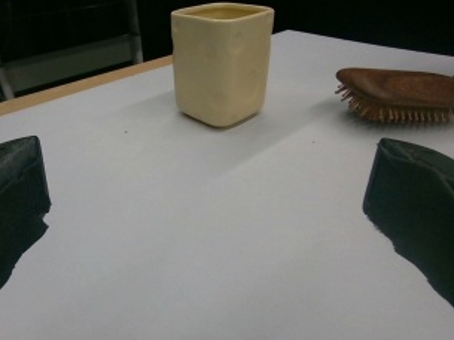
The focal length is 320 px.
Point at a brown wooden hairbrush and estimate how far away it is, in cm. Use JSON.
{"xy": [390, 96], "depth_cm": 31.7}
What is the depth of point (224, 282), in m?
0.192
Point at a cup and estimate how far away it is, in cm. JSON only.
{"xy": [221, 30], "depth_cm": 28.3}
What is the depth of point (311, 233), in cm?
22.2
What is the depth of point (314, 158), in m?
0.296
